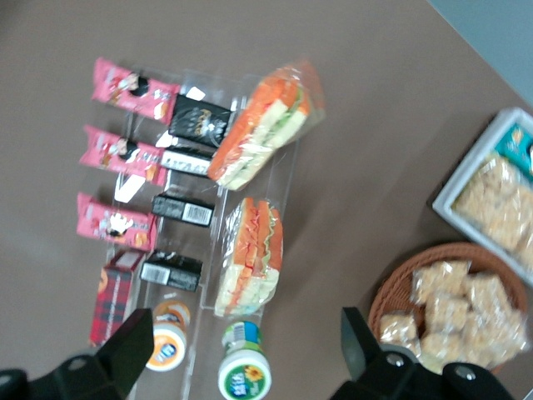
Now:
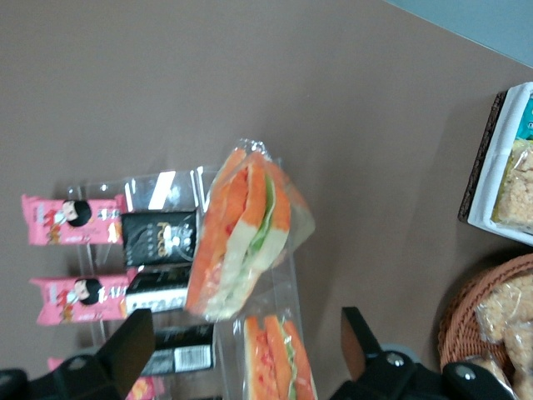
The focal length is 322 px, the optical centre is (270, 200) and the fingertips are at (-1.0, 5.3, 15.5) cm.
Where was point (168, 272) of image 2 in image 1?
[198, 149]
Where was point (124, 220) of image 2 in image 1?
[178, 98]
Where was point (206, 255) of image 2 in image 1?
[241, 126]
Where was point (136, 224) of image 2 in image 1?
[186, 104]
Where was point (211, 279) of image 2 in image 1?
[238, 147]
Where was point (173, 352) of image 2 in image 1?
[184, 204]
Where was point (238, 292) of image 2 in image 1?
[252, 164]
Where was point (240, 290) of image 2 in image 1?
[255, 162]
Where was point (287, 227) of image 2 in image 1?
[306, 114]
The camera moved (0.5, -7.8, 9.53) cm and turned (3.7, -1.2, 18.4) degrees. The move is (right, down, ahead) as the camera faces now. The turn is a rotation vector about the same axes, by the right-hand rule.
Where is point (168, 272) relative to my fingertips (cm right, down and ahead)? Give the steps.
Match in image 1: (198, 149)
Lens distortion: small
With the camera's turn undone = (198, 149) rotated by (-3.7, 1.2, -18.4) degrees = (196, 194)
Disparity in y = 194 − 272 = -78 px
Pixels from centre = 194 − 200 = -6 px
Depth = (focal length × move down − pixels from centre × move ahead) ÷ disparity = (322 × (-7.8) − (-6) × 9.53) ÷ (-78) = (-2511.6 − (-57.18)) ÷ (-78) = -2454.42 ÷ (-78) = 31.5 cm
Right of the camera = (x − centre x) × depth ÷ focal length = (168 − 270) × 31.5 ÷ 322 = -10.0 cm
Down from the camera = (y − centre y) × depth ÷ focal length = (272 − 200) × 31.5 ÷ 322 = 7.0 cm
Offset = (right, down, depth) − fingertips = (-10.0, 7.0, 31.5) − (-1.0, 5.3, 15.5) = (-9.0, 1.7, 16.0) cm
Would the fingertips close on that exact spot? no
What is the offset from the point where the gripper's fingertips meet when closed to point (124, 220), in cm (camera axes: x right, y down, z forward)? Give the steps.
Match in image 1: (178, 98)
Lens distortion: small
With the camera's turn undone = (178, 98) rotated by (-3.7, 1.2, -18.4) degrees = (163, 153)
Disparity in y = 153 − 220 = -67 px
Pixels from centre = 153 − 200 = -47 px
Depth = (focal length × move down − pixels from centre × move ahead) ÷ disparity = (322 × (-7.8) − (-47) × 9.53) ÷ (-67) = (-2511.6 − (-447.91)) ÷ (-67) = -2063.69 ÷ (-67) = 30.8 cm
Right of the camera = (x − centre x) × depth ÷ focal length = (124 − 270) × 30.8 ÷ 322 = -14.0 cm
Down from the camera = (y − centre y) × depth ÷ focal length = (220 − 200) × 30.8 ÷ 322 = 1.9 cm
Offset = (right, down, depth) − fingertips = (-14.0, 1.9, 30.8) − (-1.0, 5.3, 15.5) = (-13.0, -3.4, 15.3) cm
Would the fingertips close on that exact spot? no
